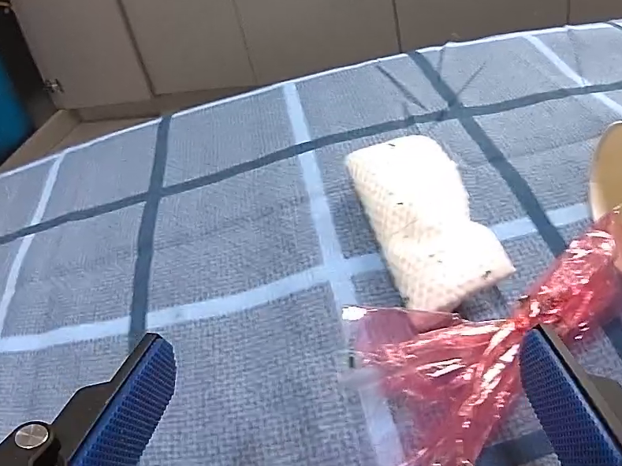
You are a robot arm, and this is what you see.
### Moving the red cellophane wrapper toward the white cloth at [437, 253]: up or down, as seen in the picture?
Up

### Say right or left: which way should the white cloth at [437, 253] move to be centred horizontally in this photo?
Left

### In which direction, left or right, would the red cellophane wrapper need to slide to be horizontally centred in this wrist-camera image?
Left

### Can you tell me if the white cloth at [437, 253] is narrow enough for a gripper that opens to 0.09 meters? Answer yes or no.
Yes

